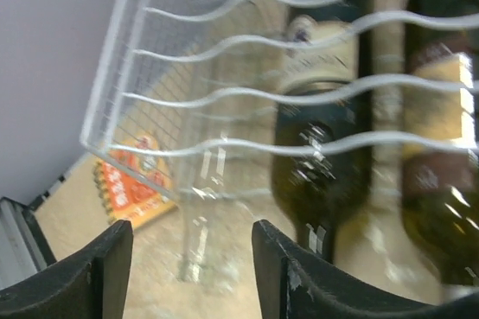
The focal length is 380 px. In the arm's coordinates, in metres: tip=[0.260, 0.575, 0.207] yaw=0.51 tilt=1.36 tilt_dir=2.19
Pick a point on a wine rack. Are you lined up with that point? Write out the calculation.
Wine rack: at (104, 62)
Going straight down, the gripper lands at: (294, 297)
Offset right in the picture: about -0.087 m
Offset up in the picture: about 0.148 m
Picture right, in the arm's axes = (cos(yaw), sin(yaw)) = (cos(0.51), sin(0.51)) = (0.873, 0.488)
Picture up, in the arm's axes = (-sin(yaw), cos(yaw)) = (-0.488, 0.873)
Move = offset right * picture right + offset up * picture up = -0.087 * (0.873, 0.488) + 0.148 * (-0.488, 0.873) = (-0.148, 0.087) m
Target = tip + move = (0.260, 0.575) + (-0.148, 0.087) = (0.112, 0.662) m
Distance to move = sqrt((-0.148)^2 + 0.087^2) = 0.172 m
Lined up (within 0.02 m)? 0.172 >= 0.02, so no
